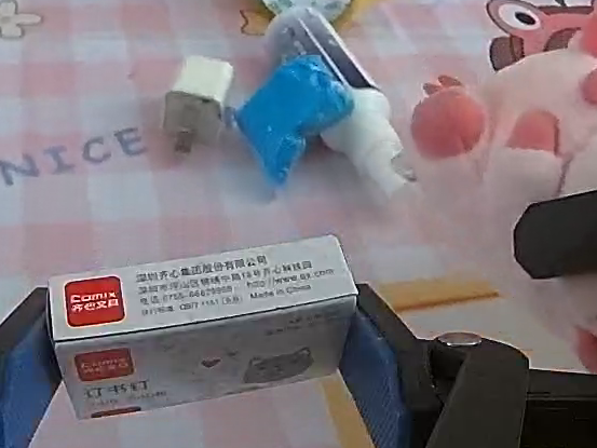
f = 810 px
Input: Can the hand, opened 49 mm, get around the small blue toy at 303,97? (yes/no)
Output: Yes
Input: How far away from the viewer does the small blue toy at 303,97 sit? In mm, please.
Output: It's roughly 327 mm from the lens.
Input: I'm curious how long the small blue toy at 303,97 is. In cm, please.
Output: Estimated 4.7 cm.
